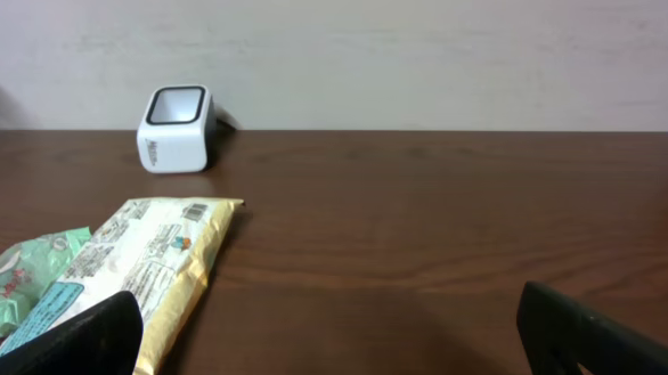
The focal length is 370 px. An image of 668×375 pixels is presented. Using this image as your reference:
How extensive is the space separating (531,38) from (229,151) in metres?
0.46

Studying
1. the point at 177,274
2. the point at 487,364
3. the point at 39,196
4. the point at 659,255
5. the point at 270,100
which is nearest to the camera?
the point at 487,364

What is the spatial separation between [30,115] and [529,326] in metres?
0.79

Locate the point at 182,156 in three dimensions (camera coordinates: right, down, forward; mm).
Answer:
(-197, -40, 475)

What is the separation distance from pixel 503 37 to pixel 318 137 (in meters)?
0.30

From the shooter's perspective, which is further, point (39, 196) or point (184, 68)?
point (184, 68)

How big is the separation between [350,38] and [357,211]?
0.26 metres

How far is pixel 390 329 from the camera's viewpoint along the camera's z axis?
28.3 cm

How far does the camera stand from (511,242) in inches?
14.46

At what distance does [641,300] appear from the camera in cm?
30.4

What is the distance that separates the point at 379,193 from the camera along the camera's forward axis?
0.45 m

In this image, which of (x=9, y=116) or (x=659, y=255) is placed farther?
(x=9, y=116)

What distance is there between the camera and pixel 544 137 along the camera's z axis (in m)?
0.58

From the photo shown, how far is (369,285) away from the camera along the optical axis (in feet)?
1.05

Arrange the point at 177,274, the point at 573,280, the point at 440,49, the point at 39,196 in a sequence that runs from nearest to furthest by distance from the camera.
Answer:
the point at 177,274 → the point at 573,280 → the point at 39,196 → the point at 440,49

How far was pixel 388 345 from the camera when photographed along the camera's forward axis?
270 mm

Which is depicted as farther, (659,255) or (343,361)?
(659,255)

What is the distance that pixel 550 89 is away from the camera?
0.56m

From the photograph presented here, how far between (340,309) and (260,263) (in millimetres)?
91

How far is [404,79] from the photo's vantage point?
55.6 cm

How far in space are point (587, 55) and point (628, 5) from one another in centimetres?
6.9

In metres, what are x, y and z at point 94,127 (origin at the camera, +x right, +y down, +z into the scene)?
(-0.415, -0.104, 0.622)

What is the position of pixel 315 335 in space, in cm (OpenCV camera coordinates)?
(-1.4, 11.2, 27.8)
